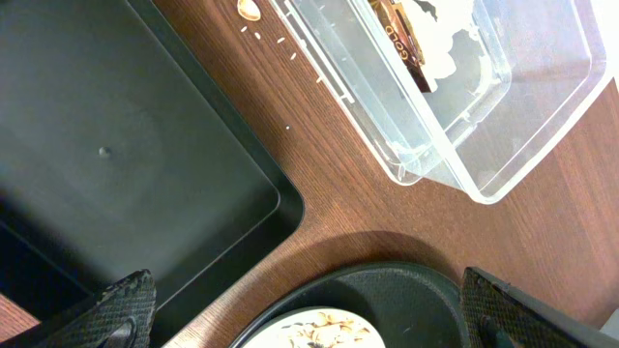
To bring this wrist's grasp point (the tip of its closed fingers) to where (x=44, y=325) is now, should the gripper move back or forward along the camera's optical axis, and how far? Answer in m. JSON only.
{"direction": "back", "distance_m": 0.033}

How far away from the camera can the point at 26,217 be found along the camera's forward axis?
222 millimetres

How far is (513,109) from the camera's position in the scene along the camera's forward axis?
1.012 feet

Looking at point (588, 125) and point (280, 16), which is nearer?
point (280, 16)

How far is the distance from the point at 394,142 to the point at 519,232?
247 mm

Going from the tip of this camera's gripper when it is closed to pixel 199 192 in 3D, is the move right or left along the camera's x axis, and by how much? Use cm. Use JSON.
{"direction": "left", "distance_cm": 9.2}

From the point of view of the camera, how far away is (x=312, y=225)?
1.005 feet

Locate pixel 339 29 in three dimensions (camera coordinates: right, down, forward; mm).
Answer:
(26, -126, 271)

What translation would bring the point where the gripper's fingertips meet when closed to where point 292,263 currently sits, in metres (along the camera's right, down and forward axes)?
(-0.016, 0.052, 0.209)

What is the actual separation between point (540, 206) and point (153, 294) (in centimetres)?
49.0

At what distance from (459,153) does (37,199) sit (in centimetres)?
36.2

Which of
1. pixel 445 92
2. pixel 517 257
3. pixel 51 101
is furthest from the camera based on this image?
pixel 517 257

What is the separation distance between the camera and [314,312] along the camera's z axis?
304 mm

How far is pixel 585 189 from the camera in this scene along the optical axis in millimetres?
456

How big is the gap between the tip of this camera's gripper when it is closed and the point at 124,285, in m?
0.050

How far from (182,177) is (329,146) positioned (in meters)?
0.133

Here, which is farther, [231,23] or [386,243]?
[386,243]

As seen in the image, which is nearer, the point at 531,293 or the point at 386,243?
the point at 386,243

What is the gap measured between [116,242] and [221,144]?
4.41 inches

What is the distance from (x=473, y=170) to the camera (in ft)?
0.877

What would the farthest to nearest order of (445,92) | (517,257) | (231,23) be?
1. (517,257)
2. (445,92)
3. (231,23)

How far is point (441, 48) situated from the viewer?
0.284 metres

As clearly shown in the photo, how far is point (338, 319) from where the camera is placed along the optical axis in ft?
1.037

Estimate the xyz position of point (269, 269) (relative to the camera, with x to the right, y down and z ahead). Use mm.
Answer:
(-39, 89, 297)

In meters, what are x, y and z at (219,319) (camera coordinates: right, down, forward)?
(-0.084, 0.133, 0.287)

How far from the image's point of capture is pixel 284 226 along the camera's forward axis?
10.59 inches

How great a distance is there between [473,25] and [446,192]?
182 millimetres
